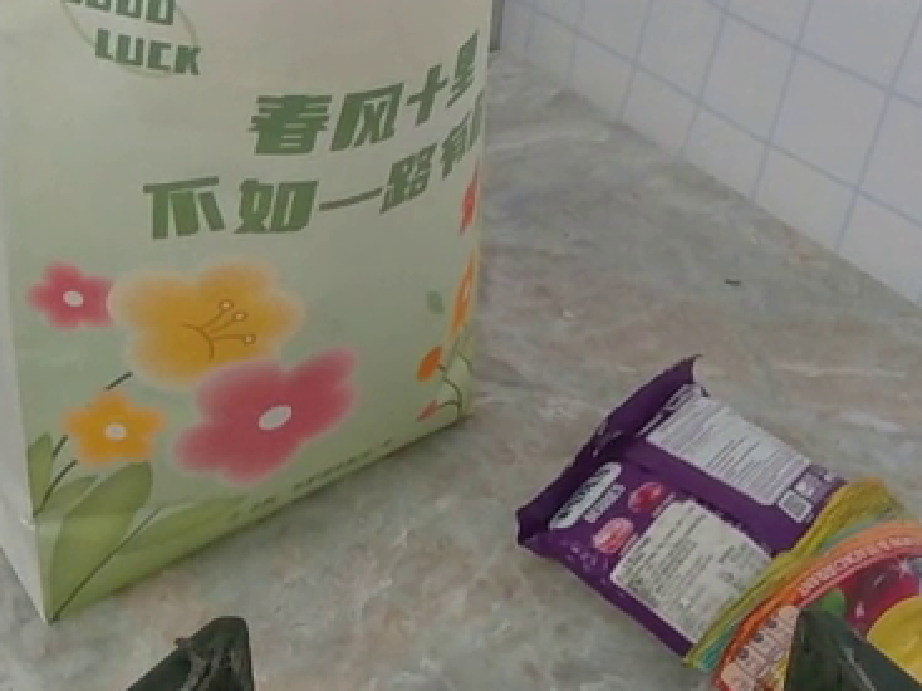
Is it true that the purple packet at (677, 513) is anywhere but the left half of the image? yes
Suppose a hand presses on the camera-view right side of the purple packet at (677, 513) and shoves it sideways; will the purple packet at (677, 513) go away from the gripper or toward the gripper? toward the gripper
